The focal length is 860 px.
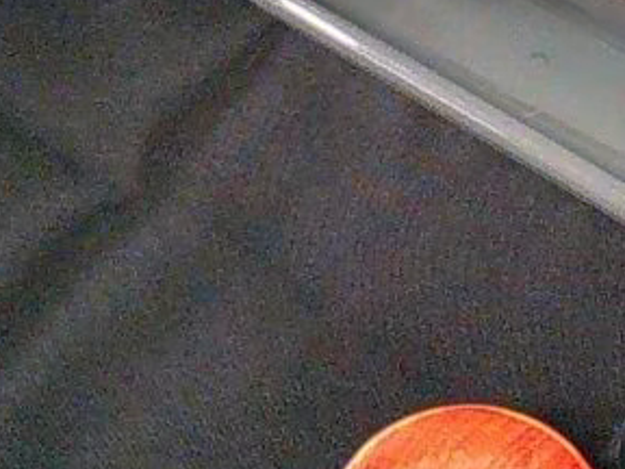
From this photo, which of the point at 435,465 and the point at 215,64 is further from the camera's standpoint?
the point at 215,64

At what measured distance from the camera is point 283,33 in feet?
0.878

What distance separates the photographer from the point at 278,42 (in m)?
0.267

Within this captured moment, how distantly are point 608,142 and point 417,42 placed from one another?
2.48 inches

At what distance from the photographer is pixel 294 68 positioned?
0.263 meters

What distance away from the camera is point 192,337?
0.236 meters

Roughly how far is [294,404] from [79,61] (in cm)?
12.8

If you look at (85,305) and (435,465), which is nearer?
(435,465)

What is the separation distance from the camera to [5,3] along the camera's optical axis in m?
0.286

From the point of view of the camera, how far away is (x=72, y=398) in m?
0.235

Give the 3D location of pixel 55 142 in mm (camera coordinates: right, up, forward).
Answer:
(-76, 28, 264)

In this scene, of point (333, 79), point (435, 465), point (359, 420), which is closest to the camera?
point (435, 465)

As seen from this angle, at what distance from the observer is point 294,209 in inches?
9.62

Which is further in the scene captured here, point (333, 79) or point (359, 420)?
point (333, 79)

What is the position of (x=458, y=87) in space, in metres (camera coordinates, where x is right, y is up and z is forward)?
(0.042, 0.042, 0.241)

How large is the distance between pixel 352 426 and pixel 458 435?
0.039 meters

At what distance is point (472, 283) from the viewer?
0.228 metres

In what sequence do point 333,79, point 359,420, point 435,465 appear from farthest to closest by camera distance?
point 333,79 > point 359,420 > point 435,465

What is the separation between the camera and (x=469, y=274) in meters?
0.229

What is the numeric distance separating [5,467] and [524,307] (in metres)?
0.140

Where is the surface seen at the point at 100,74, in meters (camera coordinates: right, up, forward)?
(-0.064, 0.049, 0.271)

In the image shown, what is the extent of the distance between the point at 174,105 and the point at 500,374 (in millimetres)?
125

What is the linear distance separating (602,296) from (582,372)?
2.1 centimetres
